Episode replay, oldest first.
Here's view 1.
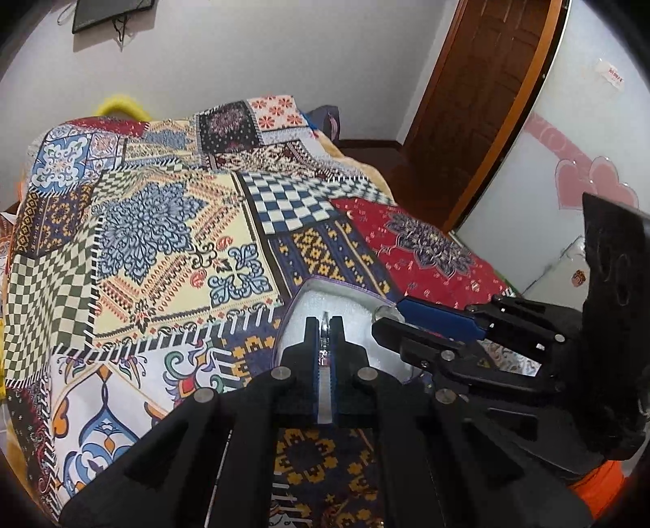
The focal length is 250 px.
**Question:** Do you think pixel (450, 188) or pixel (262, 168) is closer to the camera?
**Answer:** pixel (262, 168)

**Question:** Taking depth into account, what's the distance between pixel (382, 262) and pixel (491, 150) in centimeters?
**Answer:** 99.7cm

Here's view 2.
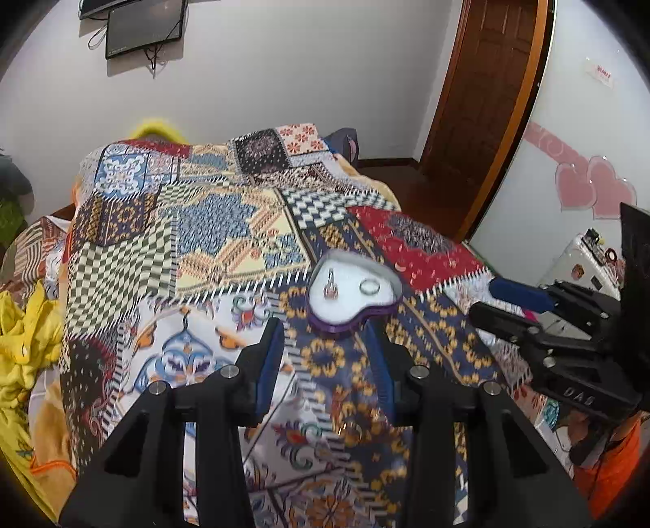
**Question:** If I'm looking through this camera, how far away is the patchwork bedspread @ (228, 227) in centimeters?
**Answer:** 32.1cm

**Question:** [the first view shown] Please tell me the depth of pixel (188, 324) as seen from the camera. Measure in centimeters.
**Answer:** 16.3cm

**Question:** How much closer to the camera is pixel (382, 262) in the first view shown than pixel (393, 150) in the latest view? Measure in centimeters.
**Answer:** 168.6cm

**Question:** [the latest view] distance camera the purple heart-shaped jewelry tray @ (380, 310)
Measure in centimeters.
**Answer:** 23.2cm

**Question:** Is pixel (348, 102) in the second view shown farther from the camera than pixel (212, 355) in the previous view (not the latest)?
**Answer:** yes

